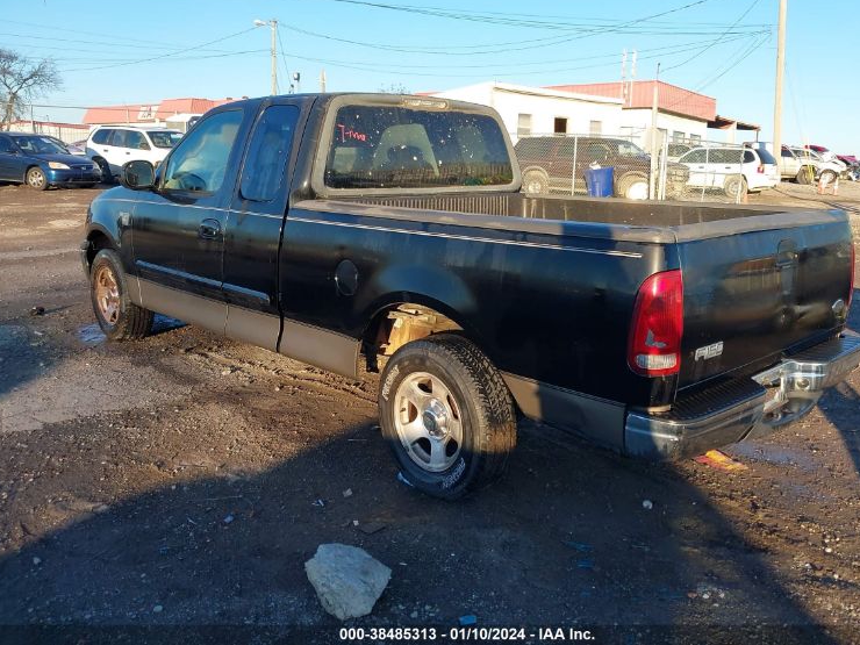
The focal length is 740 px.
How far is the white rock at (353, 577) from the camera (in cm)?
285.9
